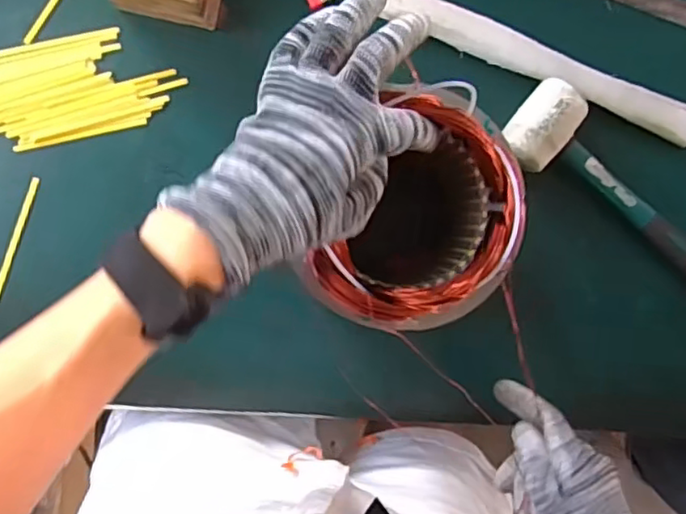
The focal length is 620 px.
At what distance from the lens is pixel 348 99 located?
0.313 meters

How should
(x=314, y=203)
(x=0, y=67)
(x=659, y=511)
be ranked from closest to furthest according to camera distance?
1. (x=314, y=203)
2. (x=0, y=67)
3. (x=659, y=511)

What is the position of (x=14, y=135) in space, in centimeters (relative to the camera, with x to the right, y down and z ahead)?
(-26.9, -10.0, 51.1)

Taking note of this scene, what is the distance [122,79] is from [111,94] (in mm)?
16

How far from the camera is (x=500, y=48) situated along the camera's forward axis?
512mm

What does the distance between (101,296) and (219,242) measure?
58mm

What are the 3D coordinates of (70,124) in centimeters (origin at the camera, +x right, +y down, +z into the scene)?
(-22.6, -11.1, 51.7)

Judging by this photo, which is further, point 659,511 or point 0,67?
point 659,511

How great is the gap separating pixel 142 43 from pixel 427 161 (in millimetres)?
258

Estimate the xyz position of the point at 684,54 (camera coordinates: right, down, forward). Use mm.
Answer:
(303, -180, 536)

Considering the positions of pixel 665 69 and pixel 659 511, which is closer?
pixel 665 69

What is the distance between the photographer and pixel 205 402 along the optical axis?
1.893 ft

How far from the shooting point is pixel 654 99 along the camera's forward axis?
0.527 meters

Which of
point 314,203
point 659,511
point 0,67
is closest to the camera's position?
point 314,203

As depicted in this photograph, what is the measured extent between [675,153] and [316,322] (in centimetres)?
35.4

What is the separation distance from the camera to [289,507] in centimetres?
39.9

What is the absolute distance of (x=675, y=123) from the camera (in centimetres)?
53.0

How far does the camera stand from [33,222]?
1.704 ft

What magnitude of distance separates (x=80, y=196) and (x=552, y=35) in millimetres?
433

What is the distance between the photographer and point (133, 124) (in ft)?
1.709

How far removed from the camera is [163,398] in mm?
568

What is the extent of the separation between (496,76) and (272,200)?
308 mm

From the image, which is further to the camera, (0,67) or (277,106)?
(0,67)
